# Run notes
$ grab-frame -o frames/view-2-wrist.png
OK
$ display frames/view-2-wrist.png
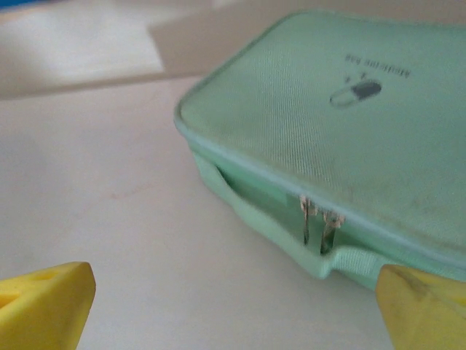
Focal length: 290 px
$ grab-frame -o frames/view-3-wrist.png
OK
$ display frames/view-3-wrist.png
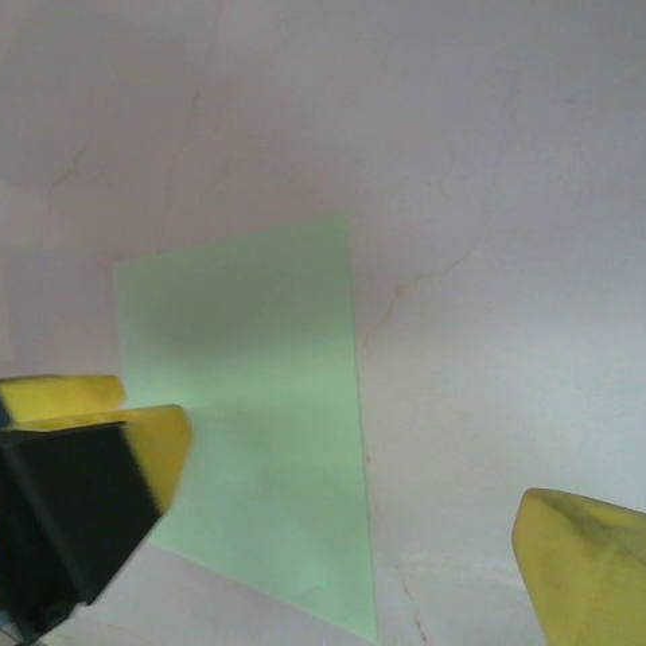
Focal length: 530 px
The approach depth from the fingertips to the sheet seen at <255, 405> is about 165 mm.
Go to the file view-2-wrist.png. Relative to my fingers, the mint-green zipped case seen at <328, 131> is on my right.
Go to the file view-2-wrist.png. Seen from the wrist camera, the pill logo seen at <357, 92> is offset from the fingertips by 91 mm right.
